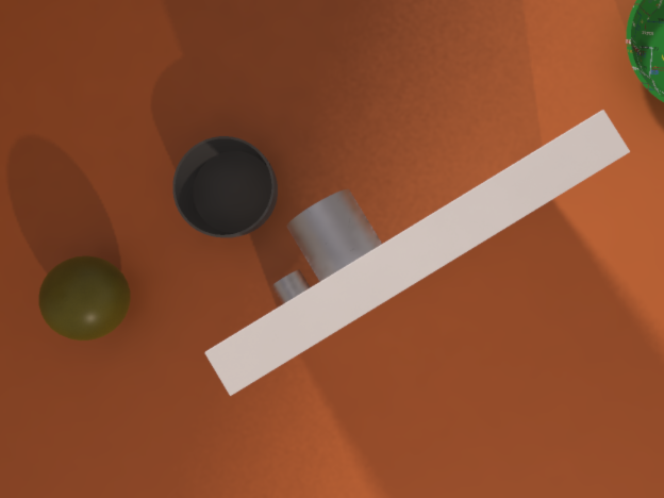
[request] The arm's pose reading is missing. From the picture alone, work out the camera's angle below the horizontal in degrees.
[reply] 83 deg.
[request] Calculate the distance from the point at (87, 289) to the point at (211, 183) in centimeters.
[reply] 11.1 cm.
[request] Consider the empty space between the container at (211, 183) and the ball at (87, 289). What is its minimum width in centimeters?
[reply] 5.7 cm.
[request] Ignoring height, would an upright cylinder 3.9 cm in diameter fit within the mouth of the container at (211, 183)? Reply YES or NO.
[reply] YES.
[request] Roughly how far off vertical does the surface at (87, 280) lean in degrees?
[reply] 54 deg.
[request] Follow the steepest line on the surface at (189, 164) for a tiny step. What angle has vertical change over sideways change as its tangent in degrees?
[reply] 85 deg.
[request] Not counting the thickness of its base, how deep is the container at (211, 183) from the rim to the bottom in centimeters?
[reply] 3.0 cm.
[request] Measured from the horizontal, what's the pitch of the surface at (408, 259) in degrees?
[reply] 0 deg.
